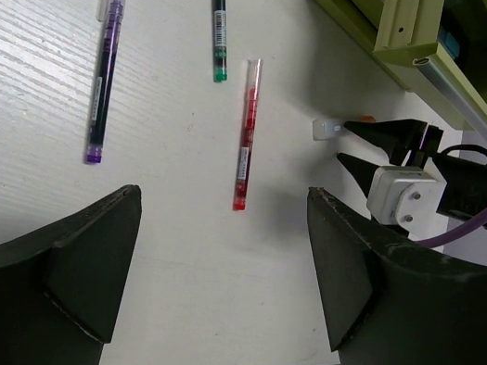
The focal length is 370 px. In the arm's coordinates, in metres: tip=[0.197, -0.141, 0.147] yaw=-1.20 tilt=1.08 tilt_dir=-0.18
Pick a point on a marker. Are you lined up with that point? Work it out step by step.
Marker: at (110, 10)
Spot straight below the gripper: (88, 172)
Offset right in the image ≈ 0.013 m
Offset up in the image ≈ 0.111 m
Image right, in the arm's axes = (cos(yaw), sin(yaw)) = (cos(-1.20), sin(-1.20)) = (0.362, -0.932)
Image up, in the arm's axes = (-sin(yaw), cos(yaw)) = (0.932, 0.362)
Move = offset right × image right + offset up × image up = 0.013 × (0.362, -0.932) + 0.111 × (0.932, 0.362) = (0.108, 0.028) m
New position = tip + move = (0.197, -0.141) + (0.108, 0.028) = (0.305, -0.113) m
Distance to move = √(0.108² + 0.028²) = 0.112 m
Lined up (within 0.02 m)? 0.112 ≥ 0.02, so no
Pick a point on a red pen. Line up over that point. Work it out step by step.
Red pen: at (255, 66)
Spot straight below the gripper: (88, 172)
Offset right in the image ≈ 0.152 m
Offset up in the image ≈ 0.091 m
Image right, in the arm's axes = (cos(yaw), sin(yaw)) = (cos(-1.20), sin(-1.20)) = (0.362, -0.932)
Image up, in the arm's axes = (-sin(yaw), cos(yaw)) = (0.932, 0.362)
Move = offset right × image right + offset up × image up = 0.152 × (0.362, -0.932) + 0.091 × (0.932, 0.362) = (0.140, -0.109) m
New position = tip + move = (0.197, -0.141) + (0.140, -0.109) = (0.337, -0.250) m
Distance to move = √(0.140² + (-0.109)²) = 0.177 m
Lined up before moving (within 0.02 m)? 0.177 ≥ 0.02, so no
